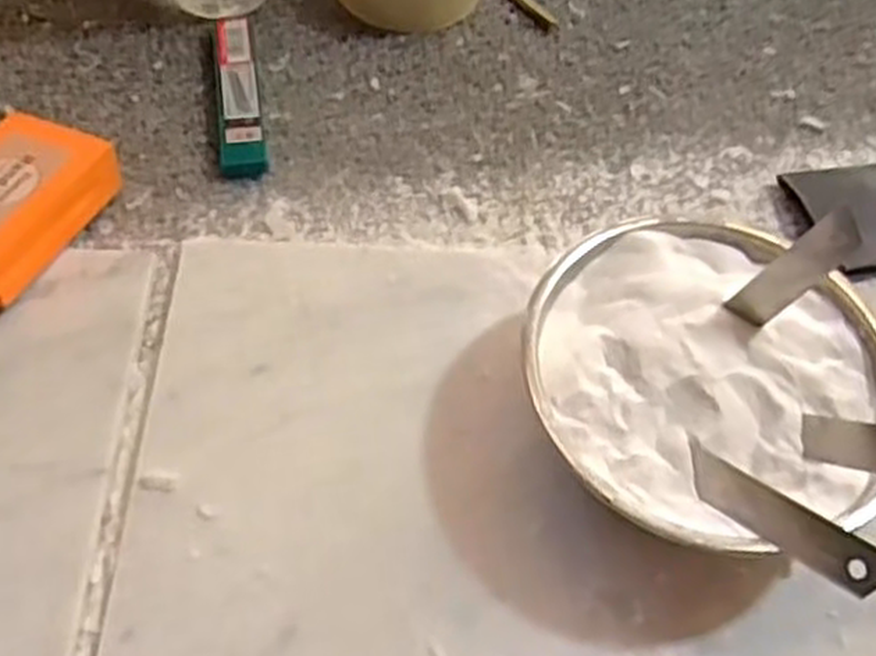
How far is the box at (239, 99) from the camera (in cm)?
53.0
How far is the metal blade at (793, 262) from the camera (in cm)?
39.8
